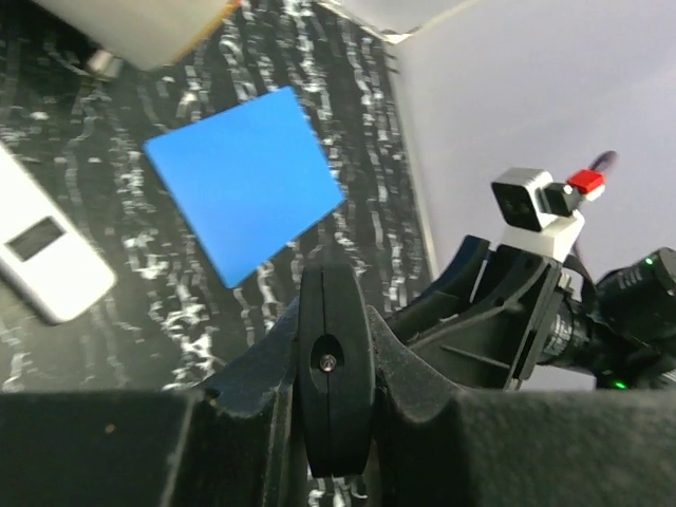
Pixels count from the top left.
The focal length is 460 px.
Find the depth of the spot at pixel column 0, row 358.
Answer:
approximately 30.4cm
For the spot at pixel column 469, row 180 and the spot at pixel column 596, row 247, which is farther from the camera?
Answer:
the spot at pixel column 469, row 180
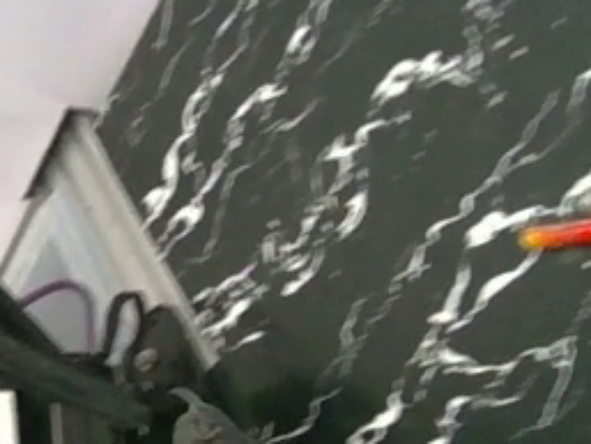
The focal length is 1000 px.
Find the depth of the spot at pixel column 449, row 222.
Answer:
approximately 53.5cm
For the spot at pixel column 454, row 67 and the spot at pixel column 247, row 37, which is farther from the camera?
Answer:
the spot at pixel column 247, row 37
